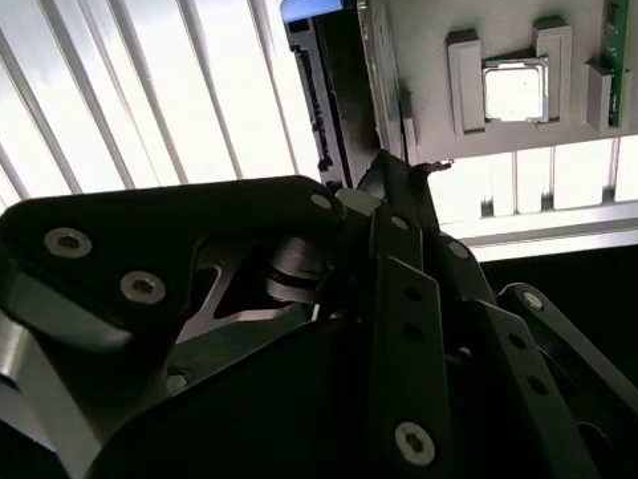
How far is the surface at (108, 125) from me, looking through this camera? The depth is 34.2 cm.
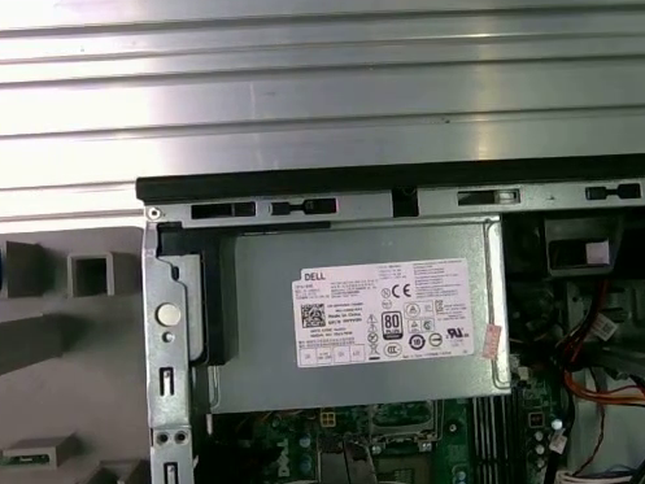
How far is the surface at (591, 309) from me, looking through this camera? The depth is 32.5 cm.
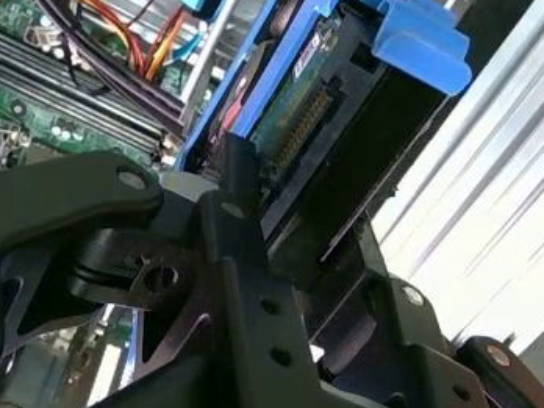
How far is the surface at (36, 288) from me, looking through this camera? The depth is 9.7 cm.
